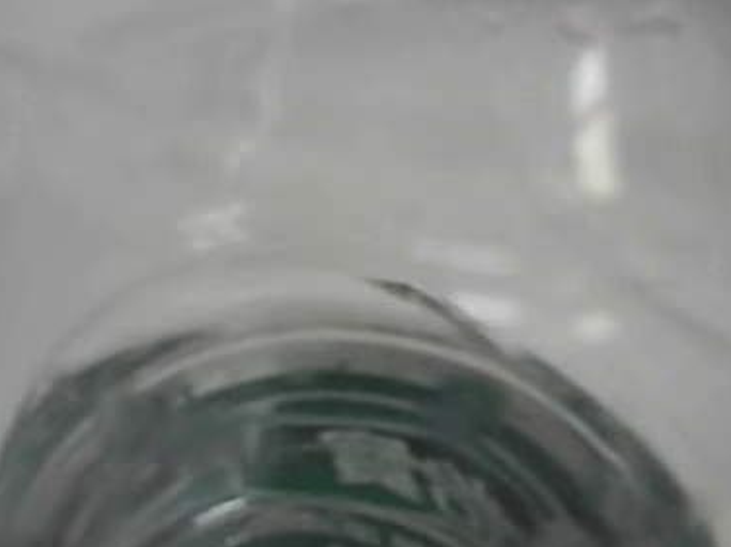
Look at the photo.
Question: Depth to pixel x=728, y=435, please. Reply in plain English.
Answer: About 239 millimeters from the camera.

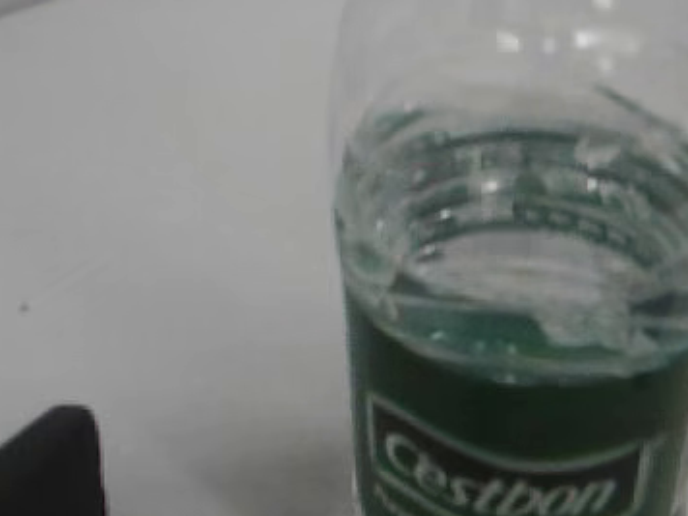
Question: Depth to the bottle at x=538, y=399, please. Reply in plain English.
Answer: About 127 millimeters from the camera.

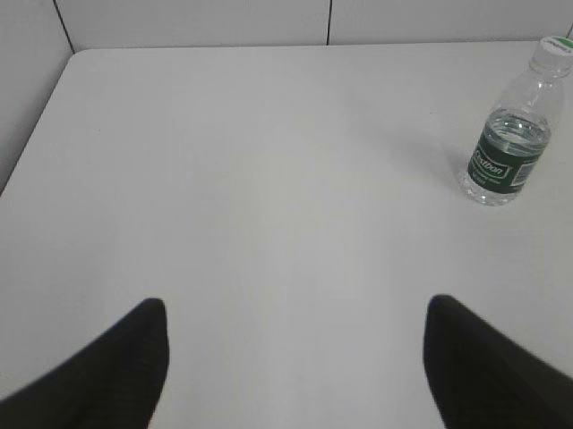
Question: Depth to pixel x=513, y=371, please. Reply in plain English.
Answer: About 81 millimeters from the camera.

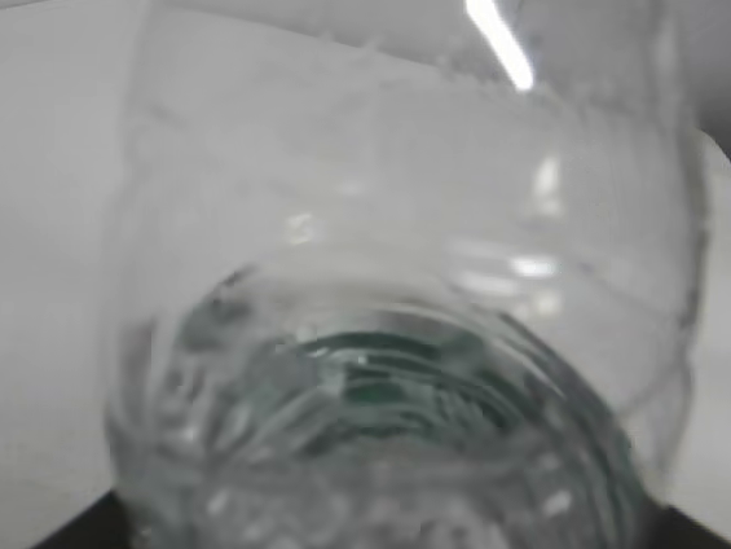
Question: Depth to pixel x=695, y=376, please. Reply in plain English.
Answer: About 259 millimeters from the camera.

